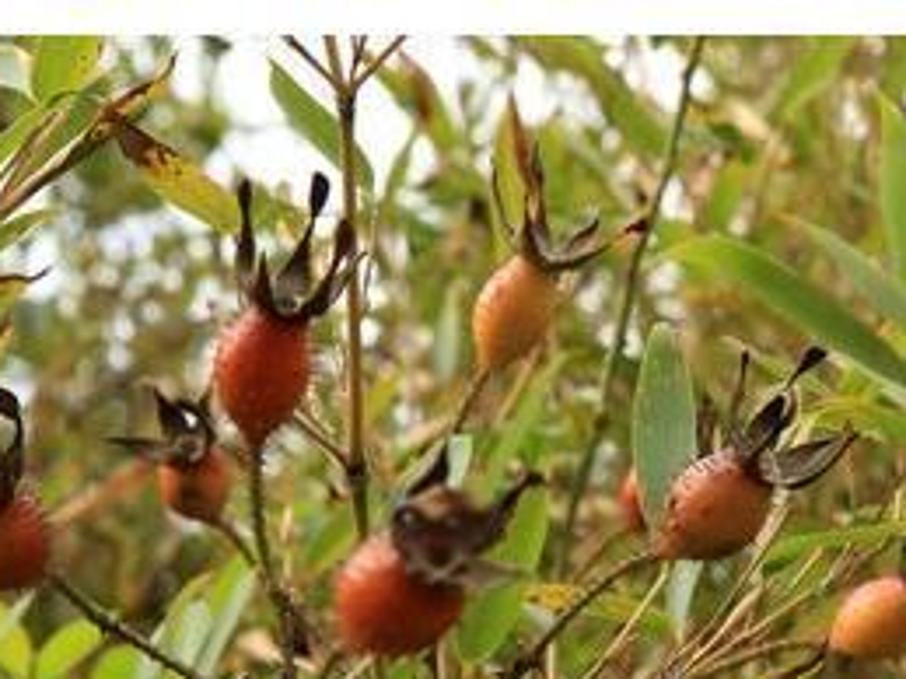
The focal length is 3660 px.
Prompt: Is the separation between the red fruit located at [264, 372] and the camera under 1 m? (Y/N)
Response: Y

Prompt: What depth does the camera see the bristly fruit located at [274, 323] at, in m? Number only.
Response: 0.534

